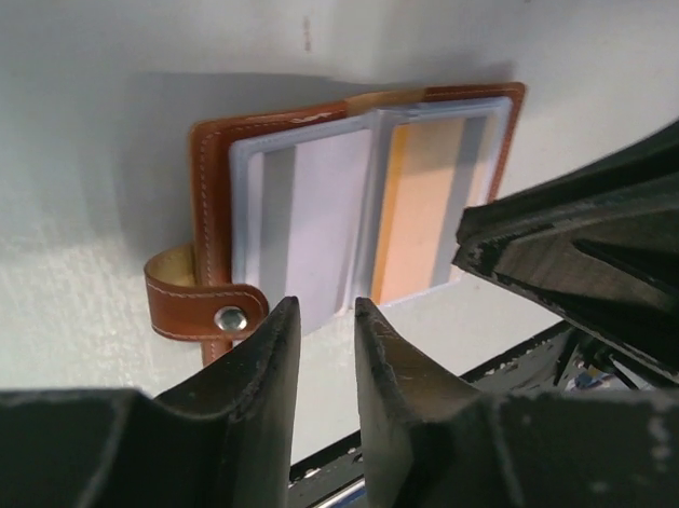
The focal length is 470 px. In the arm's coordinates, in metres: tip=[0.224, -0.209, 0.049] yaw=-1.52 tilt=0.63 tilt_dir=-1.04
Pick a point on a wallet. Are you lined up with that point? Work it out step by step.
Wallet: pixel (336, 184)
Where the gripper would land if it went straight down: (283, 262)
Offset right in the image ≈ 0.025 m
Offset up in the image ≈ 0.022 m
Image right, in the arm's axes = (cos(yaw), sin(yaw)) = (cos(-1.52), sin(-1.52)) = (0.051, -0.999)
Image up, in the arm's axes = (-sin(yaw), cos(yaw)) = (0.999, 0.051)
Move = offset right · image right + offset up · image up = 0.025 · (0.051, -0.999) + 0.022 · (0.999, 0.051) = (0.023, -0.024) m
Target = tip + move = (0.224, -0.209) + (0.023, -0.024) = (0.247, -0.233) m
Length of the move = √(0.023² + (-0.024)²) = 0.033 m
Lined up (within 0.02 m)? 0.033 ≥ 0.02, so no
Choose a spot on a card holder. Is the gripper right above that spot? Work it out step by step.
Card holder: pixel (208, 311)
Where the gripper would land if it went straight down: (283, 262)
Offset right in the image ≈ -0.035 m
Offset up in the image ≈ 0.008 m, ignoring height (the point only appears below the landing spot because of the viewpoint)
Image right, in the arm's axes = (cos(yaw), sin(yaw)) = (cos(-1.52), sin(-1.52)) = (0.051, -0.999)
Image up, in the arm's axes = (-sin(yaw), cos(yaw)) = (0.999, 0.051)
Move = offset right · image right + offset up · image up = -0.035 · (0.051, -0.999) + 0.008 · (0.999, 0.051) = (0.006, 0.035) m
Target = tip + move = (0.224, -0.209) + (0.006, 0.035) = (0.230, -0.174) m
Length of the move = √(0.006² + 0.035²) = 0.036 m
Lined up (within 0.02 m)? 0.036 ≥ 0.02, so no
